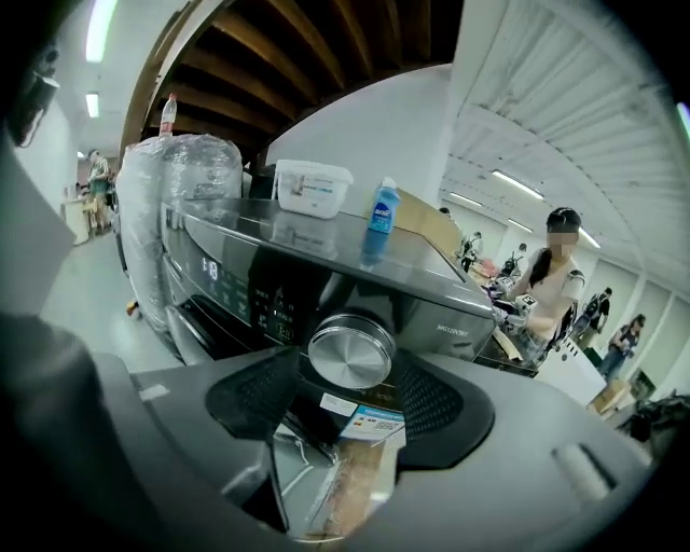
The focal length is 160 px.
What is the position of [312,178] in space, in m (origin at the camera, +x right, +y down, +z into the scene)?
(-0.067, -0.185, 0.295)

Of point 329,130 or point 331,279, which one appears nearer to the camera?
point 331,279

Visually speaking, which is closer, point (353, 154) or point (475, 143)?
point (353, 154)

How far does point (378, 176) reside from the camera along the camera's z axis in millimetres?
1327

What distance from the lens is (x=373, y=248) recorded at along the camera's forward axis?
0.501 ft

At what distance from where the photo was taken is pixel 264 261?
0.129 metres

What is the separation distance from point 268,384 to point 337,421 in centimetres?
17.2

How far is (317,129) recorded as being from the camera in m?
1.283

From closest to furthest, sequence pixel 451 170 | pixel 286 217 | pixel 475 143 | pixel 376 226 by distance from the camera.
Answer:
pixel 286 217
pixel 376 226
pixel 475 143
pixel 451 170

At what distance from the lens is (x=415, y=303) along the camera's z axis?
0.106 metres

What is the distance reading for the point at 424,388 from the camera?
6.3 centimetres

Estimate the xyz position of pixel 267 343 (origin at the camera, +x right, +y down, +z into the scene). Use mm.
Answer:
(-80, 74, 149)

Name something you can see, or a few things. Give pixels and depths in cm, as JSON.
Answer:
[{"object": "blue bottle", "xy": [383, 208], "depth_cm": 32.0}, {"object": "white box", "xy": [312, 184], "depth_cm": 30.0}]

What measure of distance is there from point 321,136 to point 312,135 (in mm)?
109

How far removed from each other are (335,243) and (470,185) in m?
5.925

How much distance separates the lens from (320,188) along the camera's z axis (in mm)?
299

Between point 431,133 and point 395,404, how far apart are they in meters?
1.789

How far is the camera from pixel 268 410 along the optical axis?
0.197 ft
